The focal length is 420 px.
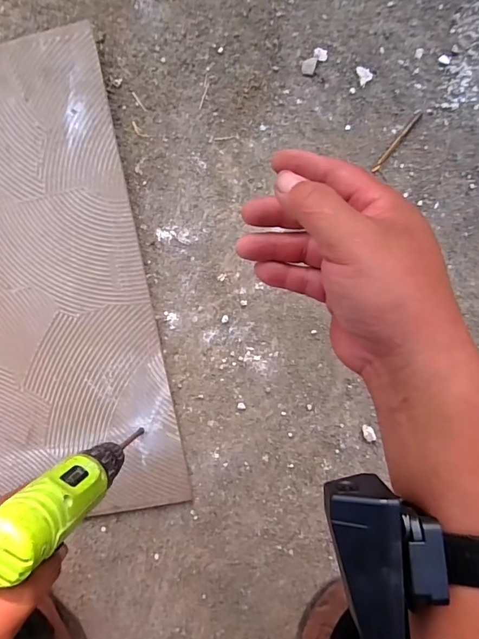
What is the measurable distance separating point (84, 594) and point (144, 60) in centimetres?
69.9

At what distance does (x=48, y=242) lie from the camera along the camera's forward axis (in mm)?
522

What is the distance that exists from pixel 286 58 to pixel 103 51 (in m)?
0.224

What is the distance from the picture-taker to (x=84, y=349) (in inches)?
21.04

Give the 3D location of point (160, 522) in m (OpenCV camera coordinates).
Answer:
(-0.104, 0.267, 0.557)

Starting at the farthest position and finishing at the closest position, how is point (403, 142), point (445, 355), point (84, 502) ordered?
point (403, 142) > point (84, 502) > point (445, 355)

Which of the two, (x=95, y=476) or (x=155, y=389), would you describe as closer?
(x=95, y=476)

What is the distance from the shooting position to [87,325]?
0.530 meters

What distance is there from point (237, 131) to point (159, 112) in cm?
9.9

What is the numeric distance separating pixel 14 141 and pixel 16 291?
0.592 ft

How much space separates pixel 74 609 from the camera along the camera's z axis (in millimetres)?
575

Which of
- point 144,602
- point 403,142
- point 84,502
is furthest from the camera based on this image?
point 144,602

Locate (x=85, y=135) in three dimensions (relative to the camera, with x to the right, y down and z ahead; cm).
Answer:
(-18.4, -22.0, 50.5)

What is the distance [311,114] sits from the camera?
50.8 cm

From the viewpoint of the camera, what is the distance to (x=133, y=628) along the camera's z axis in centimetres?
56.6

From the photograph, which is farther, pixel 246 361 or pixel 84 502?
pixel 246 361

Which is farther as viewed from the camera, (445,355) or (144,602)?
(144,602)

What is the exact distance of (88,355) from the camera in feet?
1.756

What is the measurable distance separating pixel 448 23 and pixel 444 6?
19mm

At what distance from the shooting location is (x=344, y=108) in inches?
19.82

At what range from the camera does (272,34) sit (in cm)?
50.5

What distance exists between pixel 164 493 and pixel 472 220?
0.508 meters

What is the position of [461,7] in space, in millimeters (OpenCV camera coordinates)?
(254, -356, 484)
